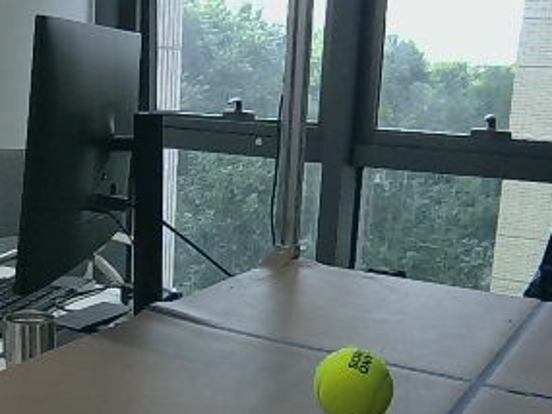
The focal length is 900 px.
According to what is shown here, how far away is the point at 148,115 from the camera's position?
1235 millimetres

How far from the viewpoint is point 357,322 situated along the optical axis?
3.697 ft

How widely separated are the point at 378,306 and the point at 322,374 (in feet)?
1.428

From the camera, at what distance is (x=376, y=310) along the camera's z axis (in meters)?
1.187

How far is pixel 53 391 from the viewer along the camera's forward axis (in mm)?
811

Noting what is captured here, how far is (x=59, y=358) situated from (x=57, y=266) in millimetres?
232

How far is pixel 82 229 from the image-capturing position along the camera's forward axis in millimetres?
1195

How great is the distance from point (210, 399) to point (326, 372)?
119 mm

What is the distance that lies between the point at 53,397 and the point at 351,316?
457 millimetres

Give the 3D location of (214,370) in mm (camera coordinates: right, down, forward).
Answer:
(-63, 166, 907)

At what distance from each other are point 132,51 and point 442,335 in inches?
24.73

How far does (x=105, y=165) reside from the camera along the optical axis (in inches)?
50.45

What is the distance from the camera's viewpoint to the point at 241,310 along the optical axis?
1.141 metres

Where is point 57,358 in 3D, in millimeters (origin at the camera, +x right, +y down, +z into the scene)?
(-224, 156, 903)

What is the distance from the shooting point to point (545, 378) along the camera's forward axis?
0.965m

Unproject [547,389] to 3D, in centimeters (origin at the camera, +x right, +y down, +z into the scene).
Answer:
(27.0, 18.4, 92.4)

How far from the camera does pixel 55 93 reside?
1.030 m

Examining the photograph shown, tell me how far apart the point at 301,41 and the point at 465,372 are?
0.608m
